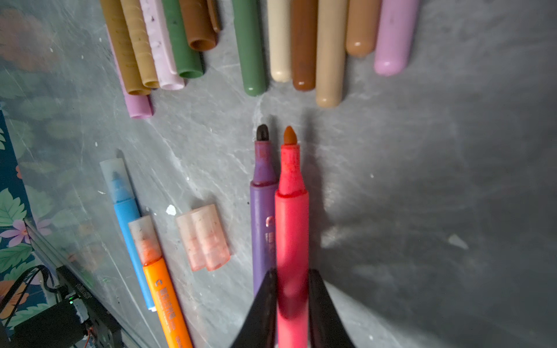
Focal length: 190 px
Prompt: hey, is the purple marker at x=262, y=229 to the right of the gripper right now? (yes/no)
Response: No.

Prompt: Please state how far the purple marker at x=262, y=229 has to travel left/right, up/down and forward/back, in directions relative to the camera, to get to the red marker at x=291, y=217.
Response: Right: 1.4 cm / up: 0.9 cm / back: 1.5 cm.

